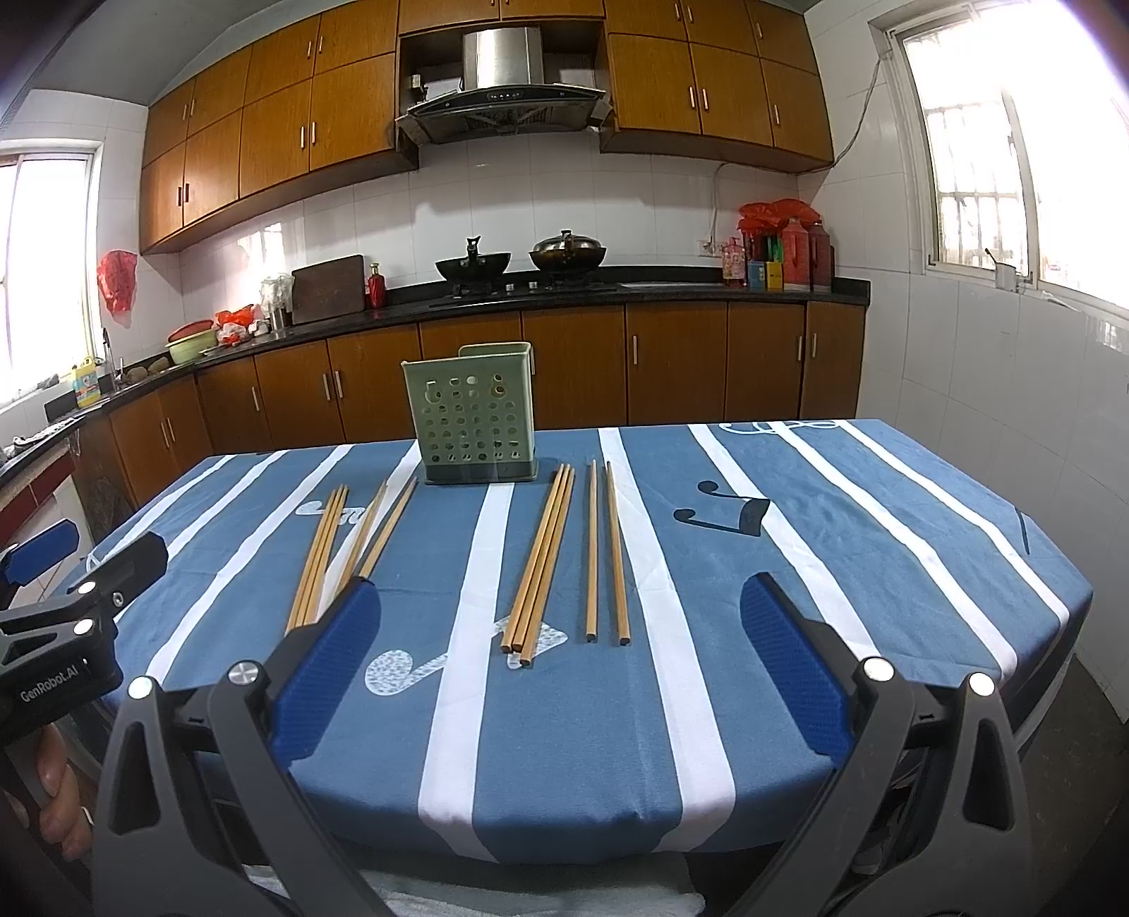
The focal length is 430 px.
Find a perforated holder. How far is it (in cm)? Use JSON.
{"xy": [472, 403], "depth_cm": 44.3}
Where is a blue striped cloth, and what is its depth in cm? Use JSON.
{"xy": [598, 752], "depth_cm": 18.9}
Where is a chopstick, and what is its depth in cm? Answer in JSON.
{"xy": [613, 513], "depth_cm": 40.3}
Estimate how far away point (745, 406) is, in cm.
170.6
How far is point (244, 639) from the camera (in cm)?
24.9
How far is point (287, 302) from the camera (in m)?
1.795
